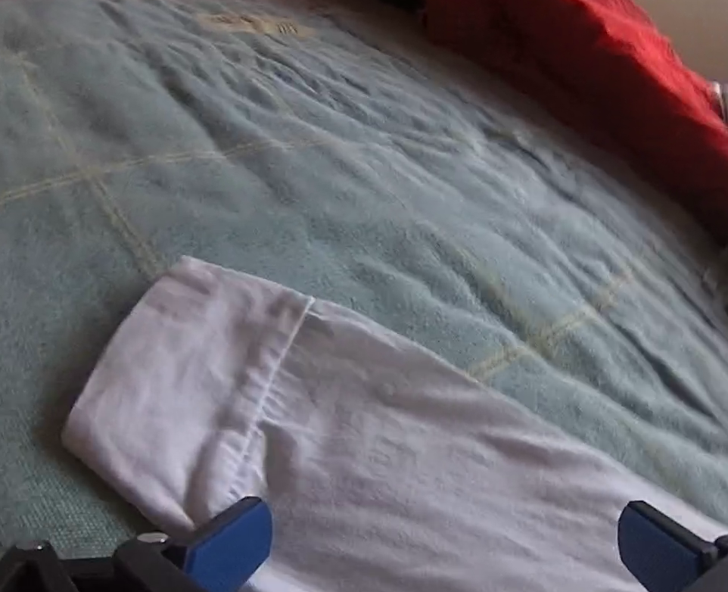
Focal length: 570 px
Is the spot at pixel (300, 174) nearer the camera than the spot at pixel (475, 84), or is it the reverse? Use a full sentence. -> Comparing the spot at pixel (300, 174) with the spot at pixel (475, 84), the nearer to the camera is the spot at pixel (300, 174).
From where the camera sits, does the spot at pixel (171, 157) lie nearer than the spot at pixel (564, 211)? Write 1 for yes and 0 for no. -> 1
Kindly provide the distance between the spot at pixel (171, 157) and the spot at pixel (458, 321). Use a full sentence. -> From the spot at pixel (171, 157) to the spot at pixel (458, 321) it is 0.155 metres.
